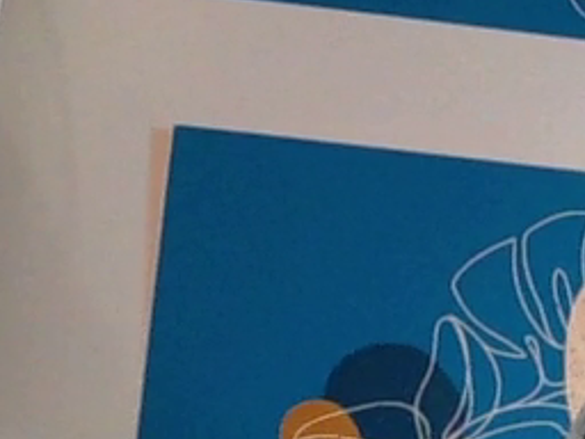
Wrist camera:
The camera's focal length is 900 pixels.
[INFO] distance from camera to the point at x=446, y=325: 27 in
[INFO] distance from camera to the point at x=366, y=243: 27 in
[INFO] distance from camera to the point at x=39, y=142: 27 in
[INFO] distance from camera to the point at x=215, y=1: 28 in
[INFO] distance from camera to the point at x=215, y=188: 27 in
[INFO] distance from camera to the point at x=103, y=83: 27 in
